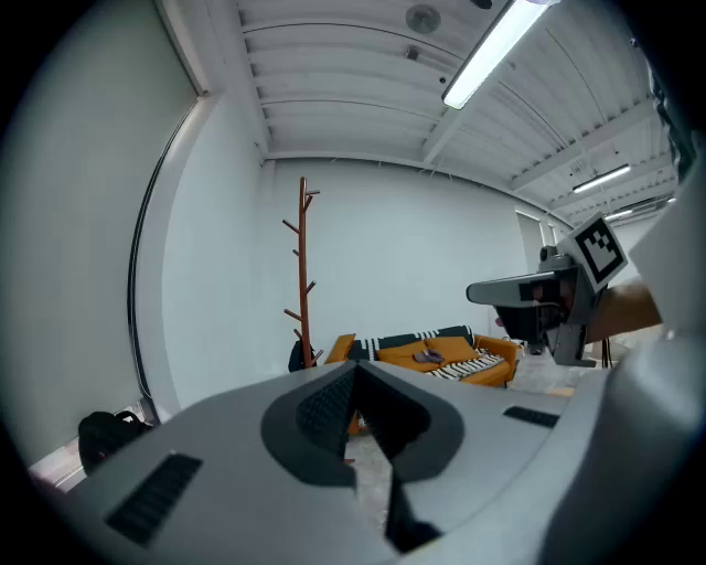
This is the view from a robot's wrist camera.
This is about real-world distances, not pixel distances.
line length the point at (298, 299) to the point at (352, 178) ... 144.1 centimeters
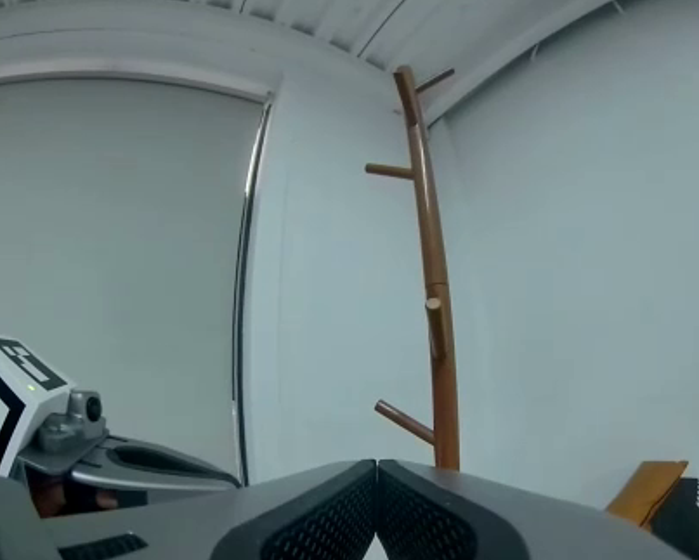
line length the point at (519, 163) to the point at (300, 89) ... 109.5 centimeters
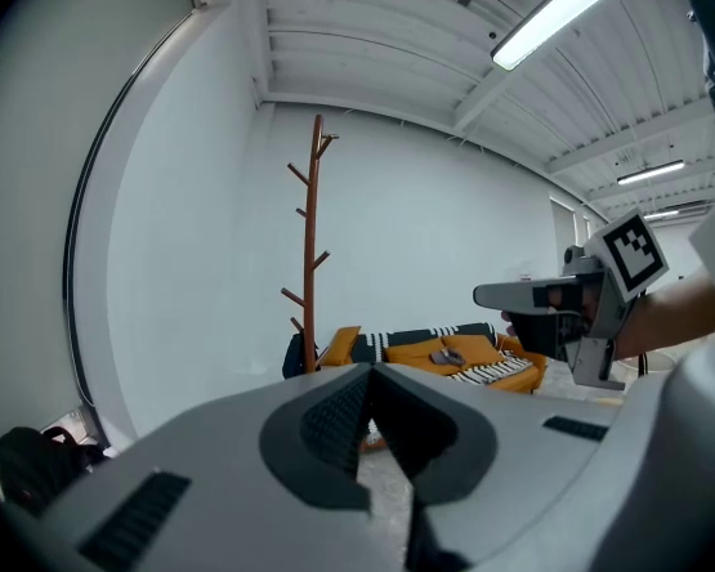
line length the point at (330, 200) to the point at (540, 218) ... 281.9 centimeters
